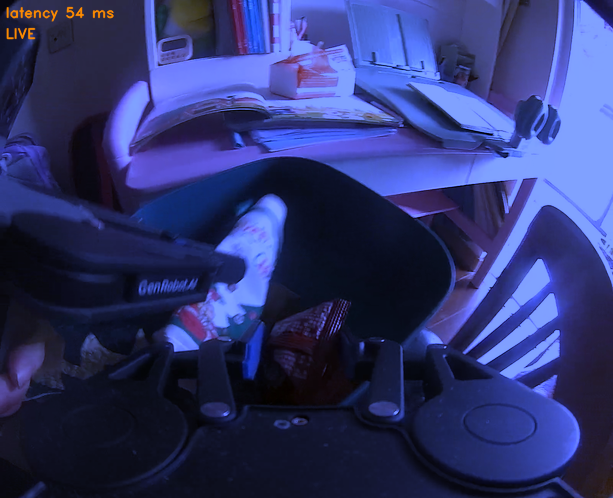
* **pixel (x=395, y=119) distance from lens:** 37.4 cm
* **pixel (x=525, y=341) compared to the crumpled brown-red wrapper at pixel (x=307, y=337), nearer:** the crumpled brown-red wrapper at pixel (x=307, y=337)
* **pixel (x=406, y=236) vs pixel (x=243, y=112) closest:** pixel (x=406, y=236)
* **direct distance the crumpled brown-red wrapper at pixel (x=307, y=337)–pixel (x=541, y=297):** 31.4 cm
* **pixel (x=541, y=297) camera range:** 24.8 cm
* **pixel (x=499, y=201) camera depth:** 92.5 cm
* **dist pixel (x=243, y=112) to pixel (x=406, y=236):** 25.4 cm
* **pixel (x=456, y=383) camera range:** 6.2 cm
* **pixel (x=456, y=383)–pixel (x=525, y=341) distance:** 29.4 cm
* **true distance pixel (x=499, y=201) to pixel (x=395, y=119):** 86.0 cm
